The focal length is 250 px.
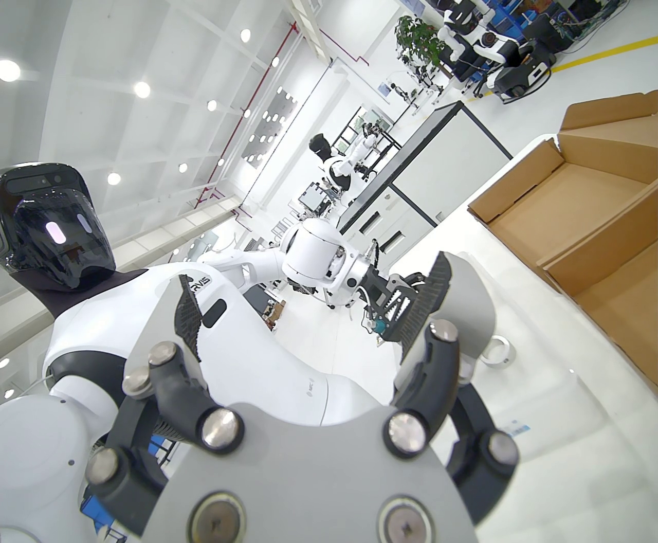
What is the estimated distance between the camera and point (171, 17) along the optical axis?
2.969m

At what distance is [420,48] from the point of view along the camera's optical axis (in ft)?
10.841

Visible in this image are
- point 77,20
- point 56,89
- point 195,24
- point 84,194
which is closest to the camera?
point 84,194

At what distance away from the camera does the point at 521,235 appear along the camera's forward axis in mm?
482

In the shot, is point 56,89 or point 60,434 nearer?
point 60,434

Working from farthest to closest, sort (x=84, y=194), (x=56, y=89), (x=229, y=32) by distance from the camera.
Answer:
(x=229, y=32) > (x=56, y=89) > (x=84, y=194)

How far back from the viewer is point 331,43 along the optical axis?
4.804 meters

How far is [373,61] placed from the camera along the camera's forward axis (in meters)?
4.692

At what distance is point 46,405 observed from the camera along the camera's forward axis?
0.810 ft

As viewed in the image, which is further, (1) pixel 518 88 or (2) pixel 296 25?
(2) pixel 296 25

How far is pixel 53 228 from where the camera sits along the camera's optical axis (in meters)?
0.373

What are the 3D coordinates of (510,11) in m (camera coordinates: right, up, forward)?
(2.170, 2.781, 2.392)

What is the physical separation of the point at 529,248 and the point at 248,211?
6271mm

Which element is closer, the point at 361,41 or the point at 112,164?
the point at 112,164

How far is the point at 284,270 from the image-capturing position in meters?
0.425

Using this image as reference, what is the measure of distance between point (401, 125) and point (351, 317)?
4256 mm

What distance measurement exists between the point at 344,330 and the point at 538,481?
96.35 inches

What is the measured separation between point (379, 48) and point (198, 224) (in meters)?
5.236

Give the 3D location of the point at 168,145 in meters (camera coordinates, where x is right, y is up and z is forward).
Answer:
(-2.650, 2.088, 4.368)

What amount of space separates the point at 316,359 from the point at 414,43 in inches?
179.15

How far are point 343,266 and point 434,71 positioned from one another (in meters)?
5.101

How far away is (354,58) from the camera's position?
15.702 feet

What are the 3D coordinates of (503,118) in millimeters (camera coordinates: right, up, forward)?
(2118, 1627, 2625)
